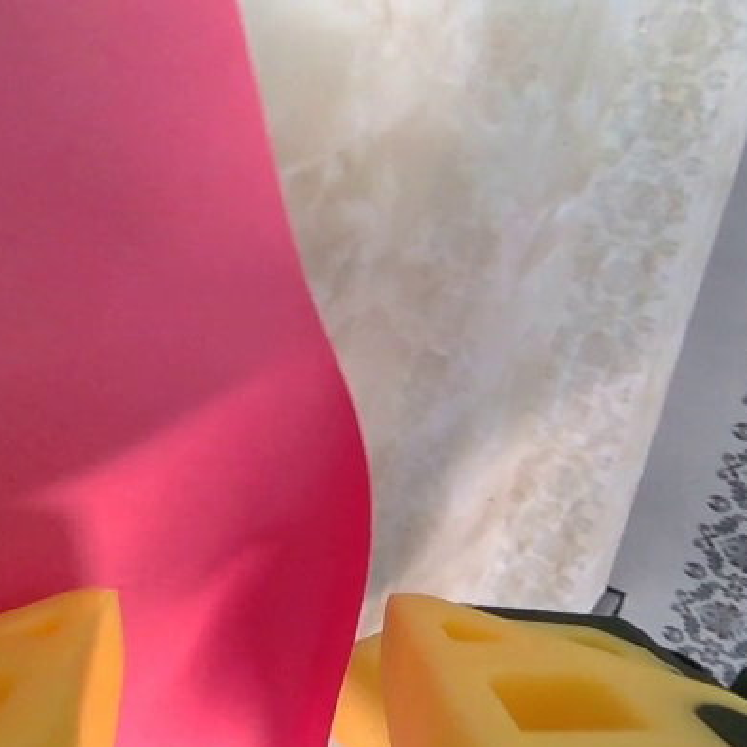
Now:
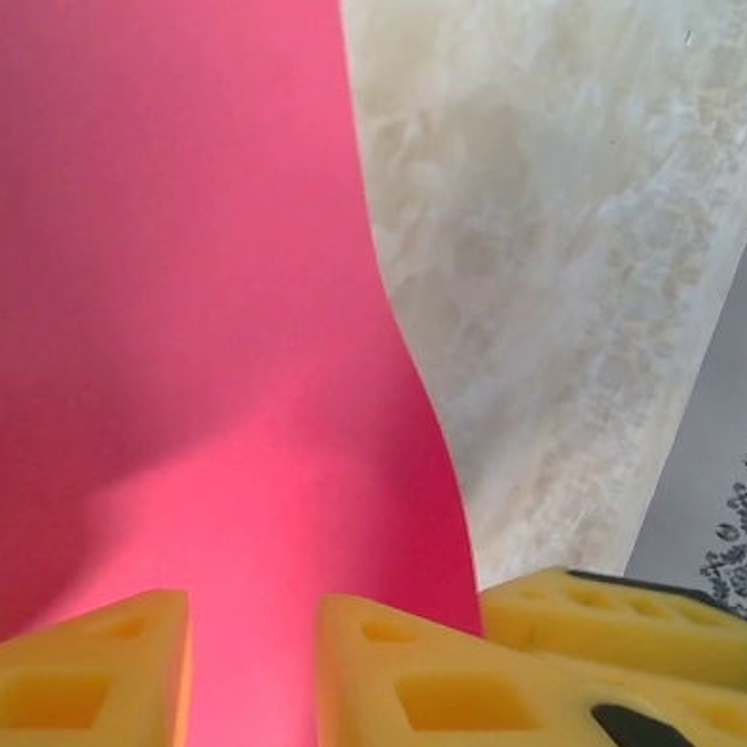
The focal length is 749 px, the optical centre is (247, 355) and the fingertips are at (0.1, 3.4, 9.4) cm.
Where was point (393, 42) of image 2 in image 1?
[299, 86]
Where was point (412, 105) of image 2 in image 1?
[329, 146]
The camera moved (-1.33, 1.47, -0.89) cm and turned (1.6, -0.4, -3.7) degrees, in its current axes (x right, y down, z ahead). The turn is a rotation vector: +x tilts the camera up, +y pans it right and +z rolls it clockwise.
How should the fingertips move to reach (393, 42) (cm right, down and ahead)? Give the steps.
In image 1: (299, 86)
Lens distortion: small
Corrected for the turn = (299, 86) rotated by (-1.6, 0.4, 3.7) degrees = (320, 113)
Shift in x = 320 − 393 = -73 px
Pixels from centre = 320 − 247 = 73 px
Depth = (focal length × move right − pixels from centre × move ahead) ÷ shift = (749 × (-1.33) − 73 × (-0.89)) ÷ (-73) = (-996.17 − (-64.97)) ÷ (-73) = -931.2 ÷ (-73) = 12.8 cm
Right of the camera = (x − centre x) × depth ÷ focal length = (393 − 247) × 12.8 ÷ 749 = 2.5 cm
Down from the camera = (y − centre y) × depth ÷ focal length = (42 − 355) × 12.8 ÷ 749 = -5.3 cm
Offset = (right, down, depth) − fingertips = (2.5, -5.3, 12.8) − (0.1, 3.4, 9.4) = (2.4, -8.7, 3.4) cm
Between the fingers? no
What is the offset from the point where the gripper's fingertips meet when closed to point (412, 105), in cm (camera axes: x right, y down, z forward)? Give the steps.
In image 1: (329, 146)
Lens distortion: small
Corrected for the turn = (329, 146) rotated by (-1.6, 0.4, 3.7) degrees = (346, 174)
Shift in y = 174 − 105 = 69 px
Pixels from centre = 174 − 355 = -181 px
Depth = (focal length × move down − pixels from centre × move ahead) ÷ shift = (749 × 1.47 − (-181) × (-0.89)) ÷ 69 = (1101.03 − 161.09) ÷ 69 = 939.94 ÷ 69 = 13.6 cm
Right of the camera = (x − centre x) × depth ÷ focal length = (412 − 247) × 13.6 ÷ 749 = 3.0 cm
Down from the camera = (y − centre y) × depth ÷ focal length = (105 − 355) × 13.6 ÷ 749 = -4.5 cm
Offset = (right, down, depth) − fingertips = (3.0, -4.5, 13.6) − (0.1, 3.4, 9.4) = (2.9, -7.9, 4.2) cm
Between the fingers? no
